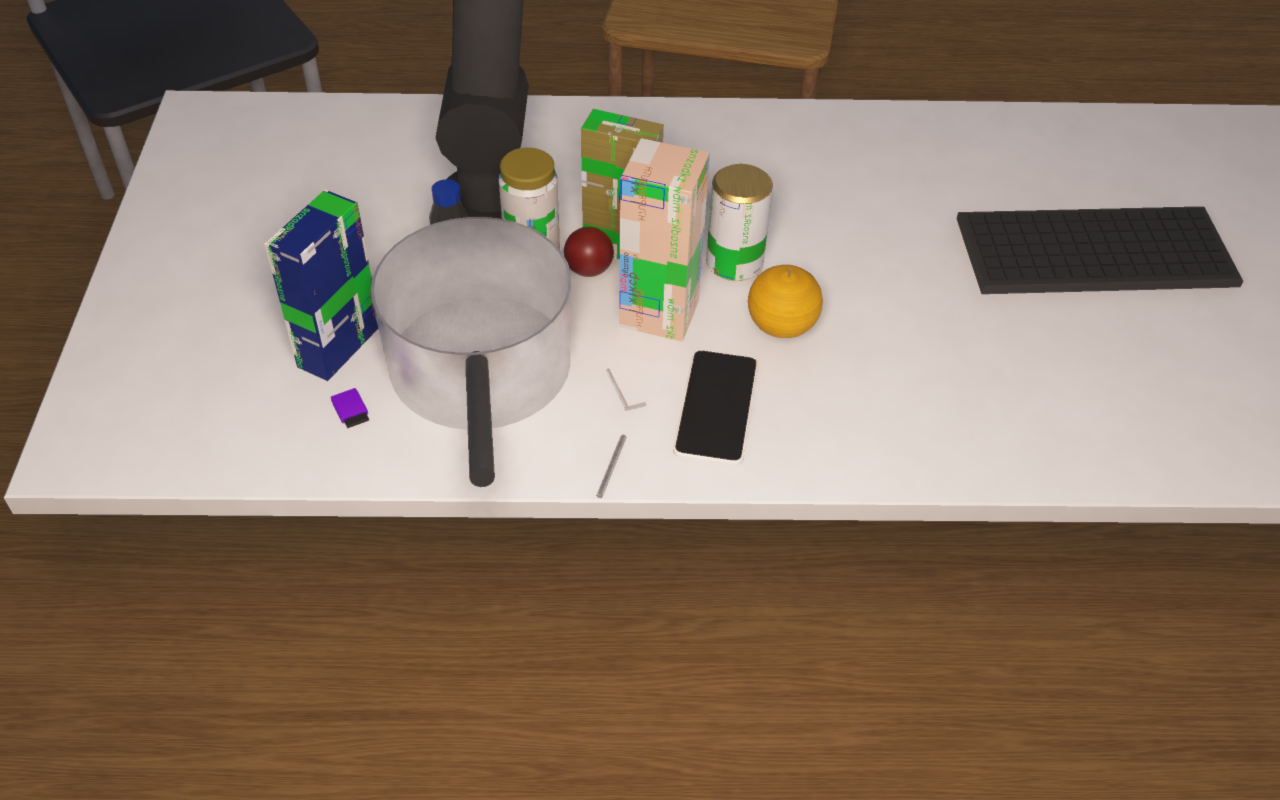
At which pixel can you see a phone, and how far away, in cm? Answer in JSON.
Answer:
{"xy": [716, 408], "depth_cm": 134.1}

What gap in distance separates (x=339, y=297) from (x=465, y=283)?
158mm

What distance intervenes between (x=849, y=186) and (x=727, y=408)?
1.333ft

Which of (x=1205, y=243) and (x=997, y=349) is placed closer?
(x=997, y=349)

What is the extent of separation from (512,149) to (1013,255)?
23.02 inches

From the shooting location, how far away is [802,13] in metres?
2.539

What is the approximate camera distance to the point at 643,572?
222.2 cm

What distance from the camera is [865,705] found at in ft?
6.772

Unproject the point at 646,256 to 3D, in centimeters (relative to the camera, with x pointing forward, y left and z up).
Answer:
(133.7, -0.7, 14.8)

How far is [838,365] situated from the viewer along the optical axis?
139.6 centimetres

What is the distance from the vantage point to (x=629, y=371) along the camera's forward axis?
138.4 cm

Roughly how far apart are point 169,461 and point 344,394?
183 millimetres

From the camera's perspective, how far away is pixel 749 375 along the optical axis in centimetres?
137.3

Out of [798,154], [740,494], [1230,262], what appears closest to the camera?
[740,494]

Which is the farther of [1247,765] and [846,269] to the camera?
[1247,765]

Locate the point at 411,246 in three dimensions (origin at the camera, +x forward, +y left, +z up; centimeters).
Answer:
(135.7, 23.9, 16.0)

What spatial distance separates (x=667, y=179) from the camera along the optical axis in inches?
49.95

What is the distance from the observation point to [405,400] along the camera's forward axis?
4.394ft
